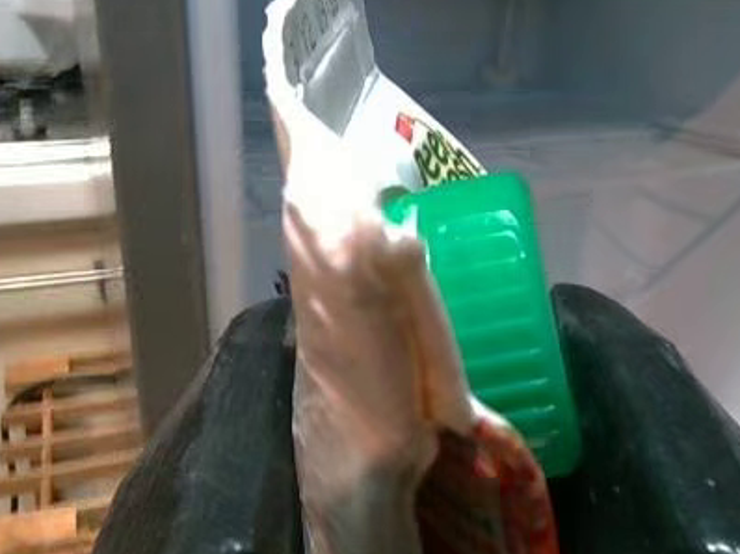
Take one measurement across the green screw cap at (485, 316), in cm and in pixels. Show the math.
True span ≈ 2.3 cm
Edges: (452, 183), (513, 427)
Span in the image = √((513 − 452)² + (427 − 183)²) = 252 px
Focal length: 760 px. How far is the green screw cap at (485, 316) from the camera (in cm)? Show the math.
Distance from the camera = focal length × true span ÷ span in the image = 760 × 2.3 ÷ 252 = 6.9 cm
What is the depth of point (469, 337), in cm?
6.7
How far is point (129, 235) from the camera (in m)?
0.197
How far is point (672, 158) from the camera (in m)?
0.491
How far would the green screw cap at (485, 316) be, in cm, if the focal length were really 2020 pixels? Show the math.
Distance from the camera = focal length × true span ÷ span in the image = 2020 × 2.3 ÷ 252 = 18.4 cm
